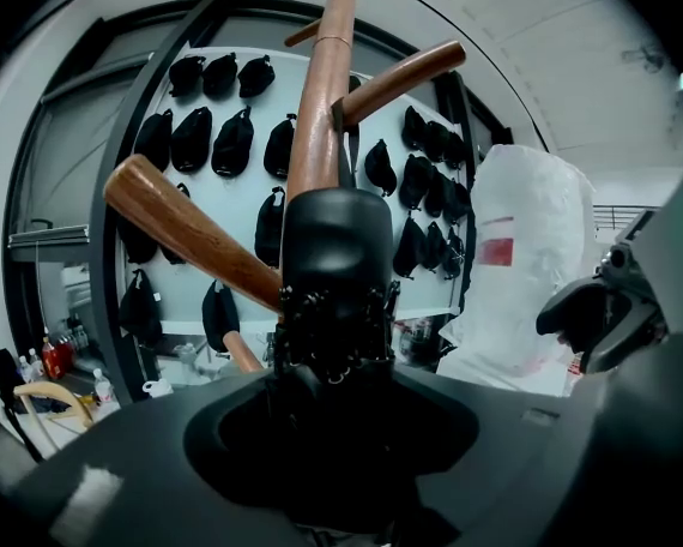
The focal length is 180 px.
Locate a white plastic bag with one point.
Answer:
(514, 259)

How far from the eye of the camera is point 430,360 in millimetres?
1138

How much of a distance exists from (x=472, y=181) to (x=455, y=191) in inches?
7.94

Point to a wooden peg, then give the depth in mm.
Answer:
[186, 223], 45 mm

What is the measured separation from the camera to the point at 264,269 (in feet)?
0.270

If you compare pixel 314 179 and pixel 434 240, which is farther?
pixel 434 240

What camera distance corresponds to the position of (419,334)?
3.907ft

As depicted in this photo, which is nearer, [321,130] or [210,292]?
[321,130]

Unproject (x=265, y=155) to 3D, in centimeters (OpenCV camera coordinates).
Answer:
(-26.8, -42.4, 55.1)

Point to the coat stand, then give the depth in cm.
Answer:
[322,114], 9.6 cm

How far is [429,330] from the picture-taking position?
1149mm

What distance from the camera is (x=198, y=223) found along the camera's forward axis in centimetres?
4.9

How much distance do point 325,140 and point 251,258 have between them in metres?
0.085

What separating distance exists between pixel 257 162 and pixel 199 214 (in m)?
0.687

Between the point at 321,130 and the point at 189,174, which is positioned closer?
the point at 321,130

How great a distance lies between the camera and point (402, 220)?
81.3cm

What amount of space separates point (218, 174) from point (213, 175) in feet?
0.087

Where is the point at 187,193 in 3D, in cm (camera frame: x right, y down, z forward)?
(-51.5, -27.2, 46.7)

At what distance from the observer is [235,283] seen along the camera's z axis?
68 millimetres

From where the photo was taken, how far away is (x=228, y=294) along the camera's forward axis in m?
0.553
